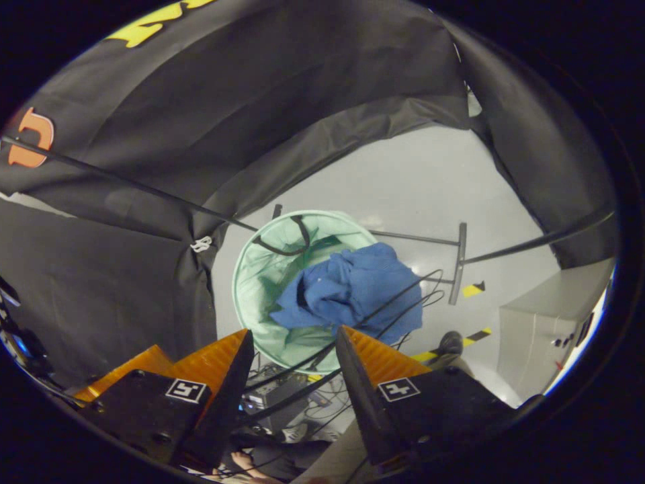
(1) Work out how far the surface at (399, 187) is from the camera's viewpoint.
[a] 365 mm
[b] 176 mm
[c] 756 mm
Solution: c
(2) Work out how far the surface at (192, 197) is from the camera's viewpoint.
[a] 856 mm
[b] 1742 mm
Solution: a
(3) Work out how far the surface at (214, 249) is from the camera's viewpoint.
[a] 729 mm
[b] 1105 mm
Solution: b
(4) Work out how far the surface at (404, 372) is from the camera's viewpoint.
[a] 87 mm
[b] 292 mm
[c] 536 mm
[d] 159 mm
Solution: a
